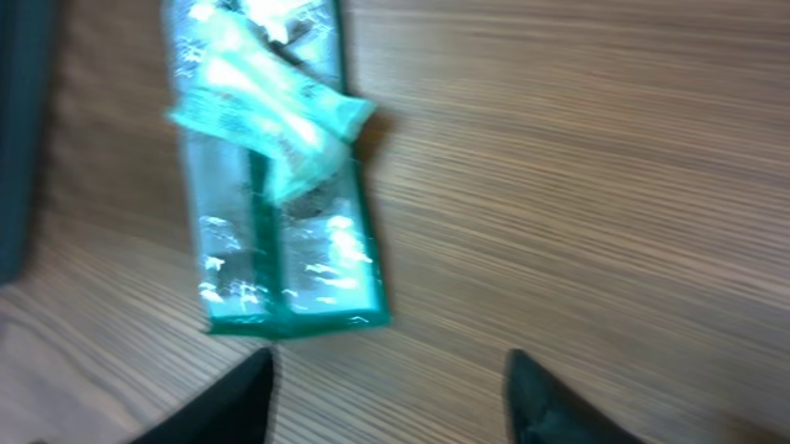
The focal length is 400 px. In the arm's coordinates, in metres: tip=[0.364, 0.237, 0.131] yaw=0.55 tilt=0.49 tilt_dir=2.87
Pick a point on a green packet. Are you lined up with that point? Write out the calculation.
Green packet: pixel (291, 285)
Spot straight below the gripper: (477, 264)
Error right in the picture ≈ -0.121 m
Error up in the picture ≈ -0.021 m
Picture right, in the arm's axes = (cos(yaw), sin(yaw)) = (cos(0.55), sin(0.55)) = (0.853, 0.523)
Picture up, in the arm's axes = (-sin(yaw), cos(yaw)) = (-0.523, 0.853)
Move = error right · picture right + error up · picture up = -0.121 · (0.853, 0.523) + (-0.021) · (-0.523, 0.853) = (-0.092, -0.081) m
Target = tip + move = (0.364, 0.237) + (-0.092, -0.081) = (0.272, 0.156) m
Length of the move = √((-0.092)² + (-0.081)²) = 0.123 m
Lined up (within 0.02 m)? 0.123 ≥ 0.02, so no
